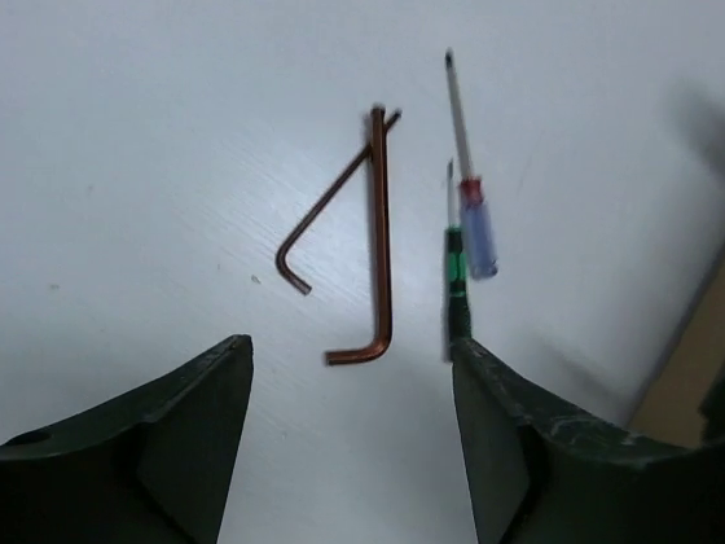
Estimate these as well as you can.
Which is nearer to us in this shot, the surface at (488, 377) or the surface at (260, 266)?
The surface at (488, 377)

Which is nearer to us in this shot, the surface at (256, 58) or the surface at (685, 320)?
The surface at (256, 58)

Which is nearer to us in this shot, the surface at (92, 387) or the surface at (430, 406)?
The surface at (92, 387)

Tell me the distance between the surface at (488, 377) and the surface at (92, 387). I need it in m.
Around 0.286 meters

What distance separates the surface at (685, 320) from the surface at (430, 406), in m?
Around 0.243 meters

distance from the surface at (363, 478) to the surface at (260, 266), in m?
Around 0.163 meters

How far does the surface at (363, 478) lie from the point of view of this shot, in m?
Around 0.349 meters

